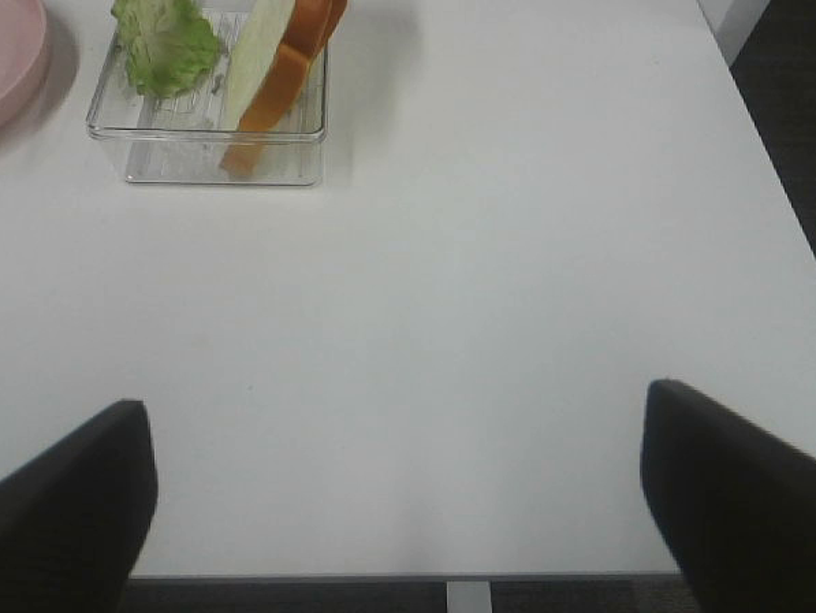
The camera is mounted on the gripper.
Input: The lettuce at (160, 26) is on the left or the right of the end effector?
A) right B) left
Output: B)
Input: Along the gripper's forward direction, how far do the fingertips have left to the lettuce at (160, 26)?
A) 23.2 centimetres B) 8.6 centimetres C) 14.1 centimetres D) 38.0 centimetres
Output: D)
